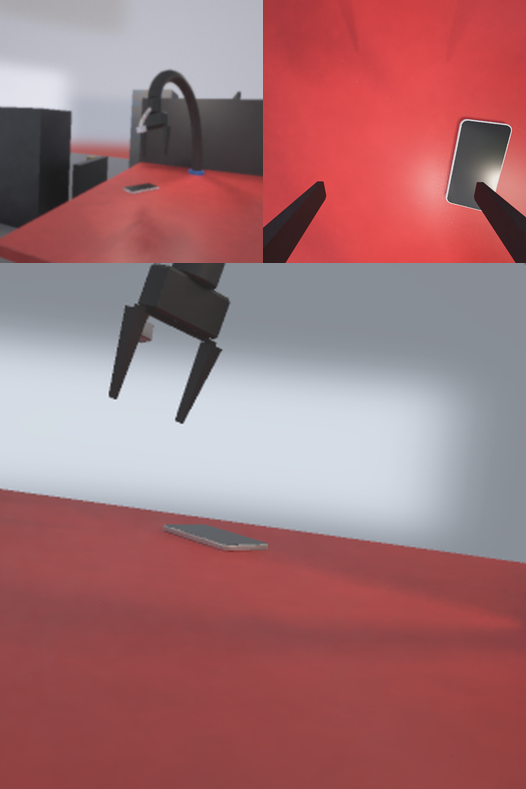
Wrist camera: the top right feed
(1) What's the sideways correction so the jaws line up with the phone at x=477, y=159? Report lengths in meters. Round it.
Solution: It's 0.13 meters to the right.
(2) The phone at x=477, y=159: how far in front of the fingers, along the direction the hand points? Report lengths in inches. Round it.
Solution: 5 inches from the fingertips.
